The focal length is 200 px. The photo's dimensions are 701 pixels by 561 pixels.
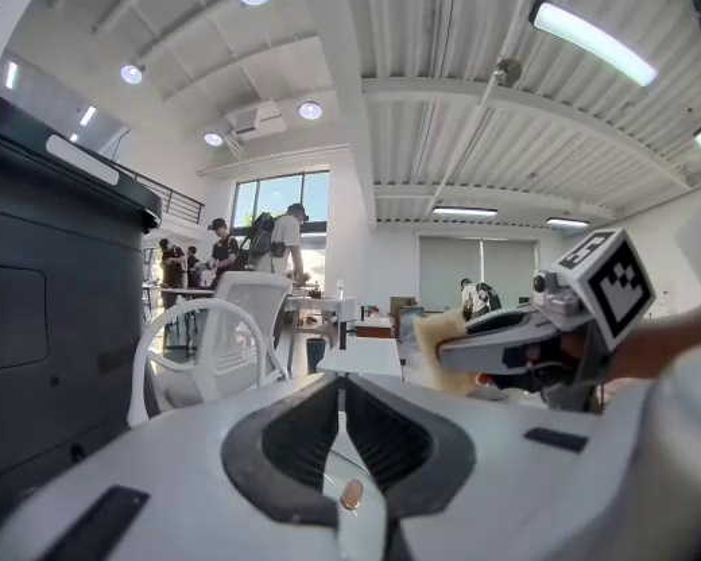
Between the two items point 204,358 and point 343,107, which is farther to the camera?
point 343,107

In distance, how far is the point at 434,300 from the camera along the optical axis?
496.8cm

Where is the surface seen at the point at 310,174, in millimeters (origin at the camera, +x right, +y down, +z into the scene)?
(-1147, -3106, 5357)

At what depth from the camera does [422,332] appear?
0.189m

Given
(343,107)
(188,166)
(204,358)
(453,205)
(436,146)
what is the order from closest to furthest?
(204,358) < (343,107) < (436,146) < (453,205) < (188,166)

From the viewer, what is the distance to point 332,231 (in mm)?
5017

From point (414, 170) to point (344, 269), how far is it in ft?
9.384

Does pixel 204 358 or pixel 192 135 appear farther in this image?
pixel 192 135

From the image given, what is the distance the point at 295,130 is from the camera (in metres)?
4.702

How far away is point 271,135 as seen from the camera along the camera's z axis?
15.894 ft

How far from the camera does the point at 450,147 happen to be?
2.127 meters

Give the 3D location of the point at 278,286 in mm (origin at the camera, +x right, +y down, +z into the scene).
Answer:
(-306, 28, 823)

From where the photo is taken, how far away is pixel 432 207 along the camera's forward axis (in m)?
3.449

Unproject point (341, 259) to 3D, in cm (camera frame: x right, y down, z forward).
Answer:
(-21.6, -52.2, 498.3)

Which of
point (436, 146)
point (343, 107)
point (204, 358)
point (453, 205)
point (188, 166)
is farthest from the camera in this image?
point (188, 166)

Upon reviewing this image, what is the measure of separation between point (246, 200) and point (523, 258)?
8.370 metres

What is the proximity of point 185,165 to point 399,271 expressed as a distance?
685.7 cm

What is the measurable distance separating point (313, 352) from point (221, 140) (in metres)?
5.671

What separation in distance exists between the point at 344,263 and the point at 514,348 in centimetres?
489.2

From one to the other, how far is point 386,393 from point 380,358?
3.765ft

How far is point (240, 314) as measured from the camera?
0.963 feet

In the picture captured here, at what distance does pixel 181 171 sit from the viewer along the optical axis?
13.862 ft

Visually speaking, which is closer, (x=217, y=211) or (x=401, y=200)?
(x=401, y=200)
